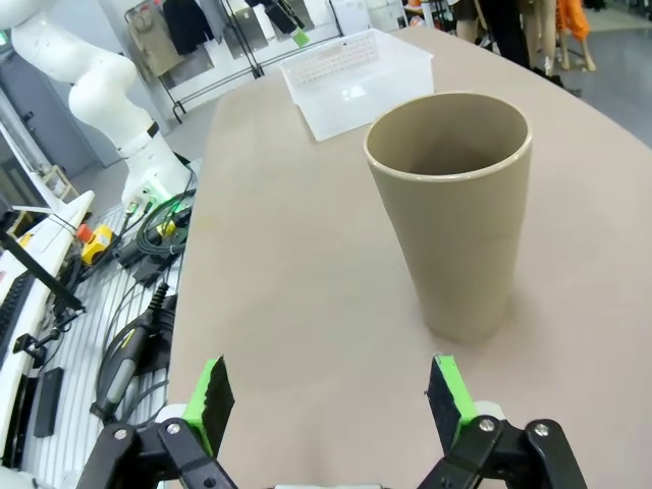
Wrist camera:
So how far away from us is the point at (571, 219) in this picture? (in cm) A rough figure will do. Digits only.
29
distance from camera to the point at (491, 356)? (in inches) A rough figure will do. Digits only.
10
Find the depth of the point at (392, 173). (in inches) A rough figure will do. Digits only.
6
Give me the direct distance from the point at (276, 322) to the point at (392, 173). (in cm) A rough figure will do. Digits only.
21
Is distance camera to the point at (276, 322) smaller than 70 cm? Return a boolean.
true
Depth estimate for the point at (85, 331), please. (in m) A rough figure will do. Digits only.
0.65
